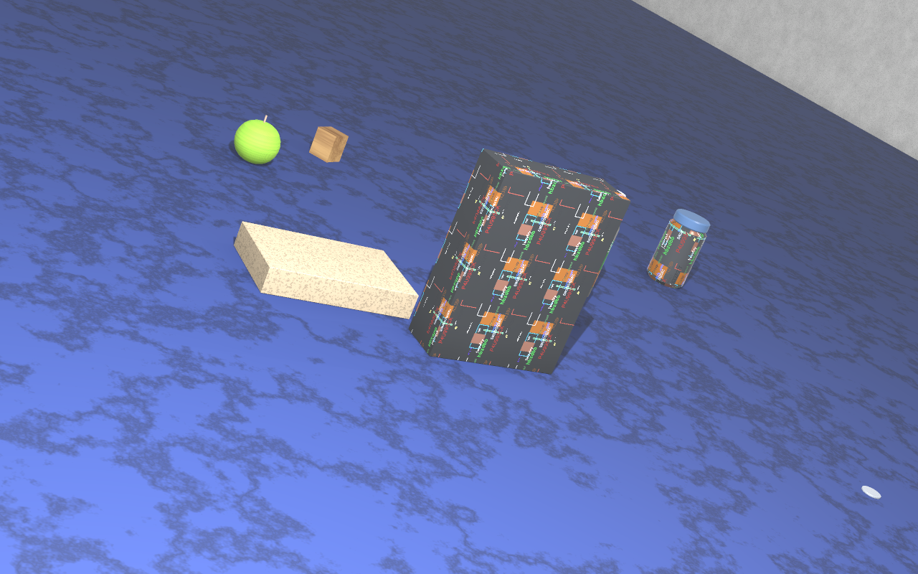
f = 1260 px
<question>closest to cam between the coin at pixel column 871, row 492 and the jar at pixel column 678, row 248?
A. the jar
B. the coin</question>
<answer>B</answer>
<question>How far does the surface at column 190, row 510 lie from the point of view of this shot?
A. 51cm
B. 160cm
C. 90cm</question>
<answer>C</answer>
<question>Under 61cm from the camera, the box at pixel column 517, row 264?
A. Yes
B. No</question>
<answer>B</answer>
